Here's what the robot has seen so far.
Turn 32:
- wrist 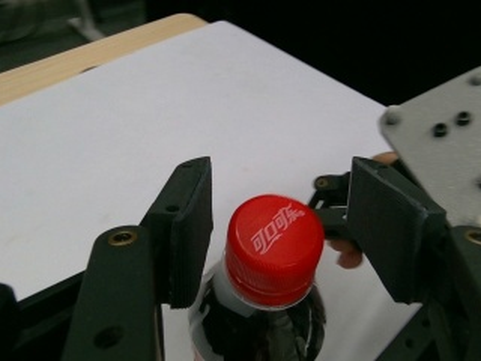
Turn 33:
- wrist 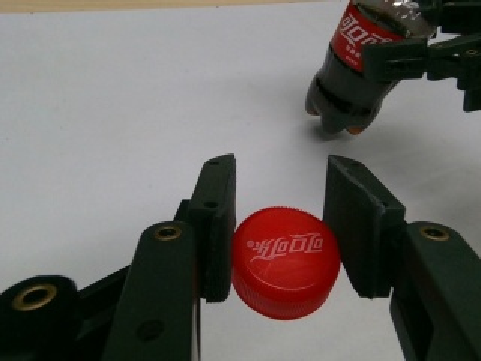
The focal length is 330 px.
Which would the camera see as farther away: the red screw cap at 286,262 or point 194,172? Point 194,172
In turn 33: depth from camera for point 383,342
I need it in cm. 21.3 cm
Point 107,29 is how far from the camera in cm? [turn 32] 163.5 cm
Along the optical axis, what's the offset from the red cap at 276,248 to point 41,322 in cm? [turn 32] -2.2 cm
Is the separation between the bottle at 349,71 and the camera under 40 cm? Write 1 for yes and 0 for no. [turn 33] 1
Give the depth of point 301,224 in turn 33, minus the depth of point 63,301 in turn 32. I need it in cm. 2.3 cm
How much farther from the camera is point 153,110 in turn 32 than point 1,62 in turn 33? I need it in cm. 14.0 cm
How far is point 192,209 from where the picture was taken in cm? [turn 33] 8.1 cm
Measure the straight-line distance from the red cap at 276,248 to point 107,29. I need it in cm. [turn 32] 184.5 cm
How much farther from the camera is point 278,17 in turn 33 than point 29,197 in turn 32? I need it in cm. 8.9 cm
